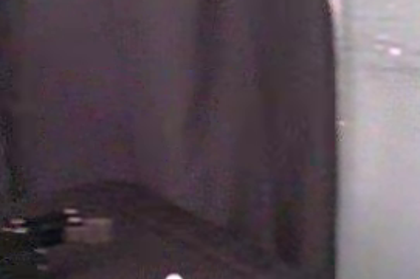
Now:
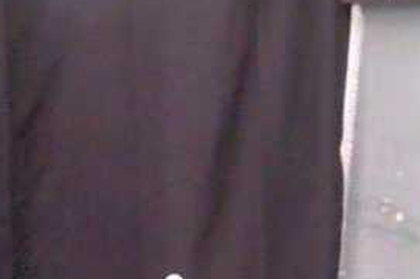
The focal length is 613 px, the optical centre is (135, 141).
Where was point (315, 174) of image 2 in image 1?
[305, 21]
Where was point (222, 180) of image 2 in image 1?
[209, 40]
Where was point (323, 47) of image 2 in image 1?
out of view
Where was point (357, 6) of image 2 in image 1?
out of view
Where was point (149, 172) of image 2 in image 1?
[133, 40]
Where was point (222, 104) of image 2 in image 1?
out of view
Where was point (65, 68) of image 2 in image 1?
out of view
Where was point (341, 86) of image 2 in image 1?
out of view
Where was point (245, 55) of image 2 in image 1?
out of view
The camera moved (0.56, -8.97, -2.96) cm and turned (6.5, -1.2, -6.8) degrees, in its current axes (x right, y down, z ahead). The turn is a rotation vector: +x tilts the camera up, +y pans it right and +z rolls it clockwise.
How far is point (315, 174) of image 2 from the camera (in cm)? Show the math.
Match in image 1: (305, 21)
Lens distortion: small
With the camera's turn undone = (305, 21) rotated by (-6.5, 1.2, 6.8) degrees = (325, 113)
Shift in y = 113 − 174 = -61 px
Pixels from centre = 113 − 141 = -28 px
Depth = (focal length × move down − pixels from centre × move ahead) / shift = (613 × (-8.97) − (-28) × (-2.96)) / (-61) = (-5498.61 − 82.88) / (-61) = -5581.49 / (-61) = 91.5 cm
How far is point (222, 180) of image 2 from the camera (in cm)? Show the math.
Match in image 1: (209, 40)
Lens distortion: small
With the camera's turn undone = (209, 40) rotated by (-6.5, 1.2, 6.8) degrees = (228, 120)
Shift in y = 120 − 180 = -60 px
Pixels from centre = 120 − 141 = -21 px
Depth = (focal length × move down − pixels from centre × move ahead) / shift = (613 × (-8.97) − (-21) × (-2.96)) / (-60) = (-5498.61 − 62.16) / (-60) = -5560.77 / (-60) = 92.7 cm
